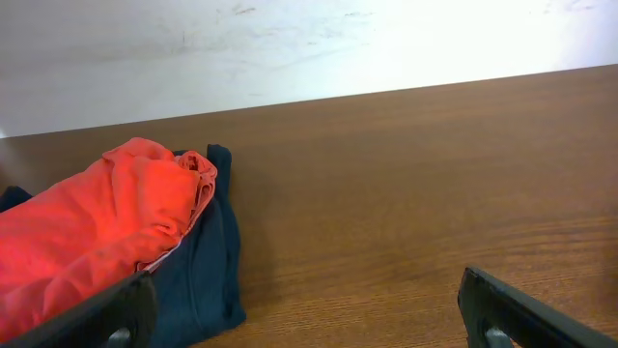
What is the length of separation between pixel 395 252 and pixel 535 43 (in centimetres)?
56.8

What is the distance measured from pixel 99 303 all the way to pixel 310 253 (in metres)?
0.247

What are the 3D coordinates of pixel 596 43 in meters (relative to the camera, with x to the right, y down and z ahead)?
(0.563, -0.259, 0.612)

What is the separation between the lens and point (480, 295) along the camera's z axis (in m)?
0.084

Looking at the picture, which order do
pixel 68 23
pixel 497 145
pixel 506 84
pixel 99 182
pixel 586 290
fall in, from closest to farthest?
pixel 586 290, pixel 99 182, pixel 497 145, pixel 68 23, pixel 506 84

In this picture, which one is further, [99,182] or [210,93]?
[210,93]

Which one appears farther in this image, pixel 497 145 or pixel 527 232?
pixel 497 145

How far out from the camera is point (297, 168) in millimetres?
430

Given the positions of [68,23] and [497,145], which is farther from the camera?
[68,23]

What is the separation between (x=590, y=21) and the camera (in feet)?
1.926

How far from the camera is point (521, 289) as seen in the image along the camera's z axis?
10.26 inches

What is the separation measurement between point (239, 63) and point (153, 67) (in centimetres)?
15.5

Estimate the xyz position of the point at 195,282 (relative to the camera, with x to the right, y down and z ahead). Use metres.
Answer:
(-0.084, 0.079, 0.228)

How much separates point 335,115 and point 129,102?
38.9cm

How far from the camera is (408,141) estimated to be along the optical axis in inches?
18.23

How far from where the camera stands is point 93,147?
0.536m

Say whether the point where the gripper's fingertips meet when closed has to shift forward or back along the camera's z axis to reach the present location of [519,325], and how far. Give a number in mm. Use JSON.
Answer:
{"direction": "back", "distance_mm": 26}

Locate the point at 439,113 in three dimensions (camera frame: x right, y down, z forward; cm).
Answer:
(21.8, -10.2, 52.6)

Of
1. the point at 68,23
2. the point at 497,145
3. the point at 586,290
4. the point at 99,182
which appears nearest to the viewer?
the point at 586,290

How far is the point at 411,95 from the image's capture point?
59.4cm

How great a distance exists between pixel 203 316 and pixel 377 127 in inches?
15.16

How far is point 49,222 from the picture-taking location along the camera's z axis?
25.9 centimetres

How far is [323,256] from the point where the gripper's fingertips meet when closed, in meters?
0.215

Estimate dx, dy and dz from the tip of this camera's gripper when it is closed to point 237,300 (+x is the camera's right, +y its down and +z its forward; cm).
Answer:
(-5.4, 6.1, 14.1)

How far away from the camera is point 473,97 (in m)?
0.567

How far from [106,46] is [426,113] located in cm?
55.8

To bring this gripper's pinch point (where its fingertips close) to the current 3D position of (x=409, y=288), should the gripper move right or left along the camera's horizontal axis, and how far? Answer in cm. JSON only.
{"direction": "right", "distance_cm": 8.7}
